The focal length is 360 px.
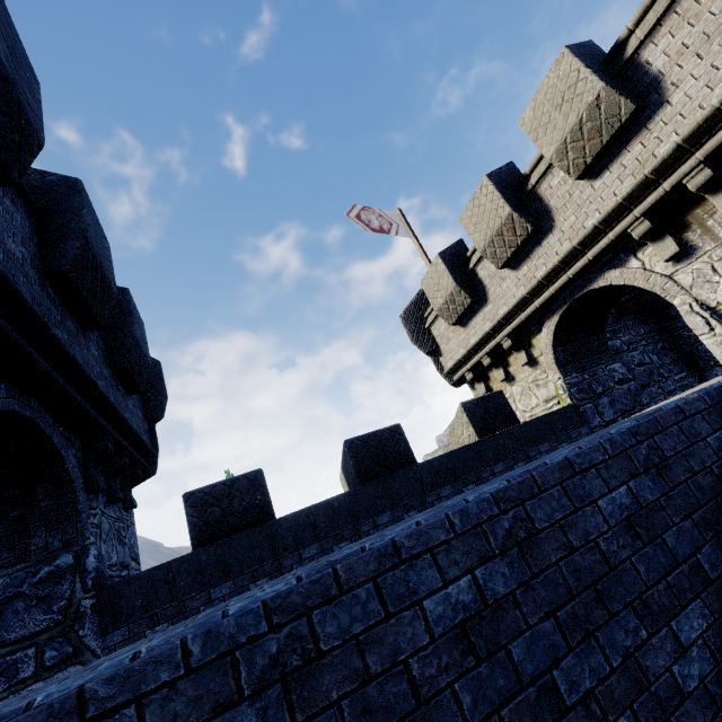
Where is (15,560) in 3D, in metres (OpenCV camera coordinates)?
(-4.49, 2.59, 4.69)

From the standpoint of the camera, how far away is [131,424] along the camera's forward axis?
7.03 meters

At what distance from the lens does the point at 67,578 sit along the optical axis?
187 inches

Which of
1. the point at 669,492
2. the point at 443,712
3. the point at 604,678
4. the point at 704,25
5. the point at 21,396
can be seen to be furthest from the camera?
the point at 704,25

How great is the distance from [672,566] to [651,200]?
19.5ft

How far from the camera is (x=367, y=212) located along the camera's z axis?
528 inches

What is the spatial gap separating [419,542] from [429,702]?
880 millimetres

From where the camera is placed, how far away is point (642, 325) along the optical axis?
13.5m

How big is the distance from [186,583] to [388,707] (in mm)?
4050

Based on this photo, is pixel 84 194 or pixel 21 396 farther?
pixel 84 194

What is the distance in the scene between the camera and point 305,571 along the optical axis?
256cm

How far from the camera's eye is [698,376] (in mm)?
12789

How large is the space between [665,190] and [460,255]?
5267 millimetres

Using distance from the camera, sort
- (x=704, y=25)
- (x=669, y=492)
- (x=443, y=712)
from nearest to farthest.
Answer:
(x=443, y=712)
(x=669, y=492)
(x=704, y=25)

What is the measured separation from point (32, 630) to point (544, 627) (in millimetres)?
5825

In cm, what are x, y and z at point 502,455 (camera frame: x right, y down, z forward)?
(290, 193, 739)

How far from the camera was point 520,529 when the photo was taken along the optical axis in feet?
9.51

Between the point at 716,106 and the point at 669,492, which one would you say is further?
the point at 716,106

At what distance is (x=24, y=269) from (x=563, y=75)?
8806 millimetres

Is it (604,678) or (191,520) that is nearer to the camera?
(604,678)

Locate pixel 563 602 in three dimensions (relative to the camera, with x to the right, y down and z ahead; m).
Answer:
(1.52, 1.82, 2.71)

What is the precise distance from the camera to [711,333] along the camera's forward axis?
602cm

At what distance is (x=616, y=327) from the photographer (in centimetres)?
1298
